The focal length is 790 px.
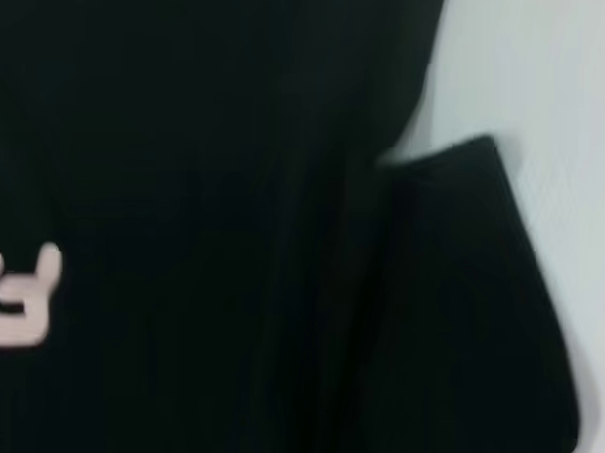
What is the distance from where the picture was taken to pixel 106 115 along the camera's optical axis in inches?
15.13

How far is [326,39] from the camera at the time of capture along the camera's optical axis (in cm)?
34.1

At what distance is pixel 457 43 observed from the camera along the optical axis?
313 millimetres

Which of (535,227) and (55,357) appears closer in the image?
(535,227)

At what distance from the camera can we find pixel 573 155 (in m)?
0.28

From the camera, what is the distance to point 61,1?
42.7 centimetres

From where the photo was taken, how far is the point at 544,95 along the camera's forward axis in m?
0.29

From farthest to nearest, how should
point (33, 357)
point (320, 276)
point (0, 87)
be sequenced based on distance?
point (0, 87), point (33, 357), point (320, 276)

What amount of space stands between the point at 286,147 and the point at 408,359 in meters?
0.11

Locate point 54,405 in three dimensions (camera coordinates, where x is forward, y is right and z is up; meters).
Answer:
(0.340, -0.104, -0.075)

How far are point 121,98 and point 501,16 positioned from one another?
0.599ft

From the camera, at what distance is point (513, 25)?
30.5cm

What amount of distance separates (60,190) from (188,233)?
0.261ft

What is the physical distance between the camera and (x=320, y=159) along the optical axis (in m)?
0.32

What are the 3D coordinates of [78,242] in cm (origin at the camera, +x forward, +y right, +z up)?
(36.5, -10.1, -0.7)

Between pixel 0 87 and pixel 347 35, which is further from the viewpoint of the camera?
pixel 0 87

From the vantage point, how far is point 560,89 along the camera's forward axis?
0.942 feet

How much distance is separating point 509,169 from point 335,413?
0.355 feet

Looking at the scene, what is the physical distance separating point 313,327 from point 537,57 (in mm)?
133

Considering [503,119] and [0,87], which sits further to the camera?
[0,87]

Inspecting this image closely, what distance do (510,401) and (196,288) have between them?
0.14 m

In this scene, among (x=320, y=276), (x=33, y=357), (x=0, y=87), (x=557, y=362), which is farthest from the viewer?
(x=0, y=87)

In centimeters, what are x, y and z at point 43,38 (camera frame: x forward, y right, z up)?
(42.3, -13.6, 9.9)
